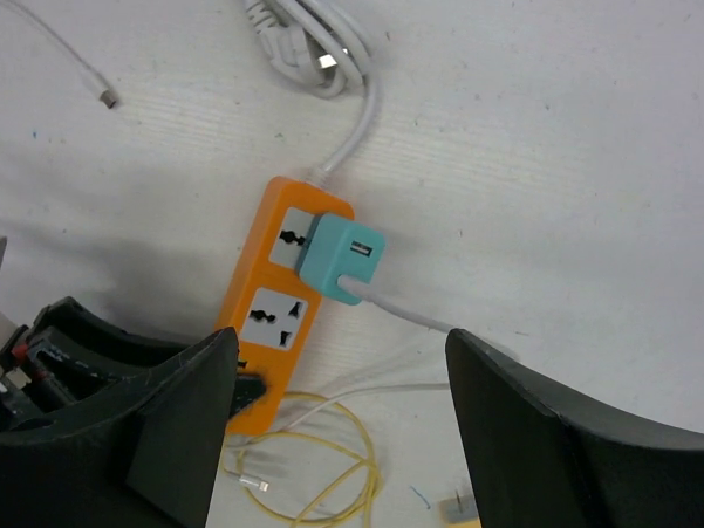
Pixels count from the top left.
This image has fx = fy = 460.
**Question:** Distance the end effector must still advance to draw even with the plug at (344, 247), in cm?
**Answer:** 7.8cm.

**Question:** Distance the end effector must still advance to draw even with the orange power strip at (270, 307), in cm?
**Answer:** 8.0cm.

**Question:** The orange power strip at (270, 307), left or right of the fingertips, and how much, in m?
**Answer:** 0.043m to the left.

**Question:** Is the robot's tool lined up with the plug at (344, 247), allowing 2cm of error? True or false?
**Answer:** False.

